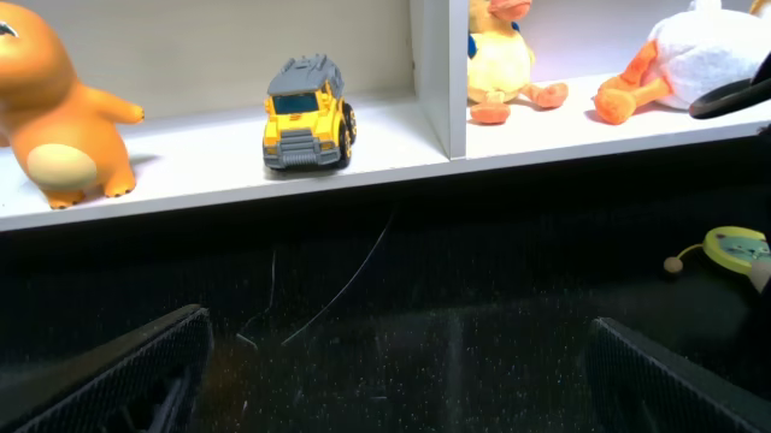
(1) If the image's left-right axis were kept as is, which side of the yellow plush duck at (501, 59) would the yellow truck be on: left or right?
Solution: left
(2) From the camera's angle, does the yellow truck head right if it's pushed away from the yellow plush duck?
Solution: no
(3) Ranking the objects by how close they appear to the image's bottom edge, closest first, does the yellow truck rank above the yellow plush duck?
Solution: yes
